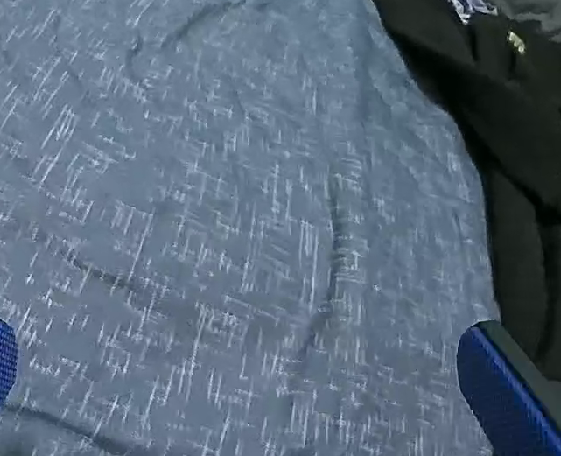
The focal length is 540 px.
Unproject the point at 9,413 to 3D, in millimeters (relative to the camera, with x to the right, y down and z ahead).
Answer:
(-92, 68, 164)

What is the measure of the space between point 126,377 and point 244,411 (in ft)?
0.167

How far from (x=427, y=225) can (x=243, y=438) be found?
0.674 ft

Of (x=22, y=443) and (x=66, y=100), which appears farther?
(x=66, y=100)

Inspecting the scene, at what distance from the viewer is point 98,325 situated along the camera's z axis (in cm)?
20.5

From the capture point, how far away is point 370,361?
26.2 centimetres

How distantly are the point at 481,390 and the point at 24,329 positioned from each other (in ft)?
0.526

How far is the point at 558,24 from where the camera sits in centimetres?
84.2

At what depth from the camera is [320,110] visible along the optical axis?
0.372m

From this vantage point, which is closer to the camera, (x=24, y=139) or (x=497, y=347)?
(x=497, y=347)

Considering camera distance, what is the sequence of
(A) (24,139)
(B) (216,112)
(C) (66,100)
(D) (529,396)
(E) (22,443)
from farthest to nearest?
(B) (216,112), (C) (66,100), (A) (24,139), (E) (22,443), (D) (529,396)

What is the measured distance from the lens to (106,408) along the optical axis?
0.611ft

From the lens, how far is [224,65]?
350 mm

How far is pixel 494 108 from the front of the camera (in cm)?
45.2

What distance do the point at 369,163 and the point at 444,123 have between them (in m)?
0.145

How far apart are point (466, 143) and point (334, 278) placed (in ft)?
0.834

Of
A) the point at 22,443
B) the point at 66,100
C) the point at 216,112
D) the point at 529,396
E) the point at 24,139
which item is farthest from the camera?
the point at 216,112

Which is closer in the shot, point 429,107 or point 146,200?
point 146,200

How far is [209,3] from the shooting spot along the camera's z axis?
0.389 meters

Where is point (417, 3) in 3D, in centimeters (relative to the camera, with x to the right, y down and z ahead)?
(17.1, -26.9, 60.3)

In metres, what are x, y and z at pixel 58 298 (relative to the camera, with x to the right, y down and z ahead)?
(-0.087, 0.030, 0.201)

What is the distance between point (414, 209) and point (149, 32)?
8.36 inches

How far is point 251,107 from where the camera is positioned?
33.6cm
